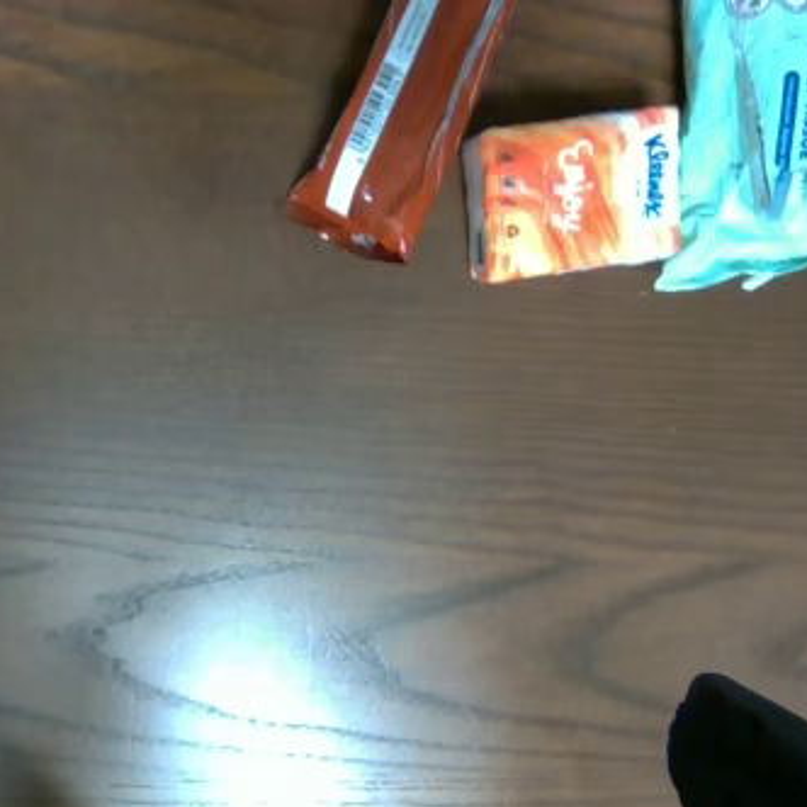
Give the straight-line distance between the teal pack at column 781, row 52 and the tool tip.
roughly 29 centimetres
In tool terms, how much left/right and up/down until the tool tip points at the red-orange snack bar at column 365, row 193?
right by 3 centimetres / up by 3 centimetres
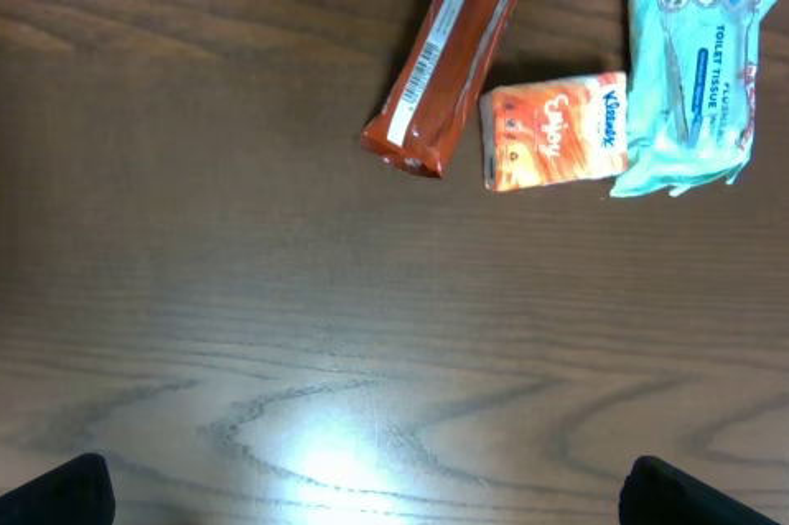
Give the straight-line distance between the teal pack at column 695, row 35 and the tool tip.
roughly 29 centimetres
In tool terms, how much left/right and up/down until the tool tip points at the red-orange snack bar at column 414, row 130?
right by 3 centimetres / up by 3 centimetres
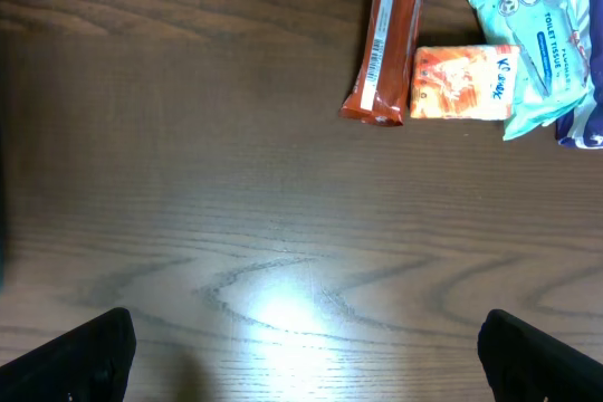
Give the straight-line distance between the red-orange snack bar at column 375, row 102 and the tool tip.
roughly 23 centimetres
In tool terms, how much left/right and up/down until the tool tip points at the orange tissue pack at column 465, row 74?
right by 12 centimetres / up by 4 centimetres
